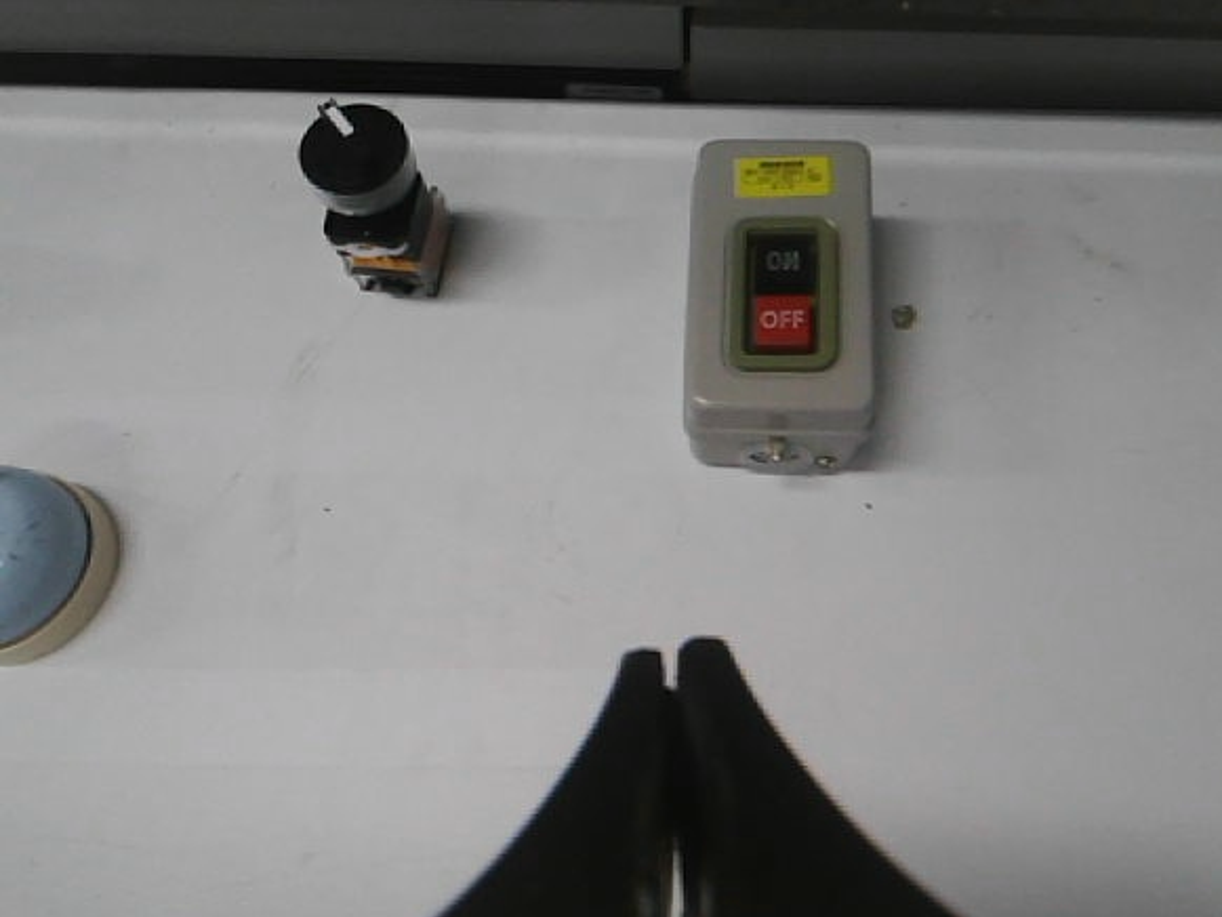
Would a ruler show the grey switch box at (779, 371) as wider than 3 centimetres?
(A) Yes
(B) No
(A)
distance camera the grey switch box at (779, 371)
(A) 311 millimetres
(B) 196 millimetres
(A)
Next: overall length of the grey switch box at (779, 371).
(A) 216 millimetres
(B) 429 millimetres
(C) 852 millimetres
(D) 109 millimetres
(D)
